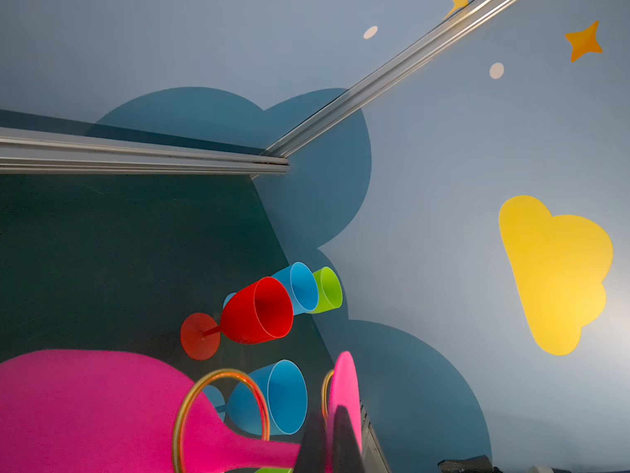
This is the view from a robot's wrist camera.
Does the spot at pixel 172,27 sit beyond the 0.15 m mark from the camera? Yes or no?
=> yes
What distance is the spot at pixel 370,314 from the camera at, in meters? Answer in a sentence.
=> The distance between the lens and the spot at pixel 370,314 is 0.755 m.
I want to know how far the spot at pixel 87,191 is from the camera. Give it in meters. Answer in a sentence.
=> In this image, the depth of the spot at pixel 87,191 is roughly 0.394 m.
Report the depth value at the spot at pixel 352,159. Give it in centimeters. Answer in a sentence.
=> In camera coordinates, the spot at pixel 352,159 has a depth of 69.5 cm.
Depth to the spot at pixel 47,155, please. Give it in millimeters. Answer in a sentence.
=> The estimated depth of the spot at pixel 47,155 from the camera is 305 mm.
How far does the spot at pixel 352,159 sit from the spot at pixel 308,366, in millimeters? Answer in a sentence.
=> The straight-line distance between the spot at pixel 308,366 and the spot at pixel 352,159 is 489 mm.
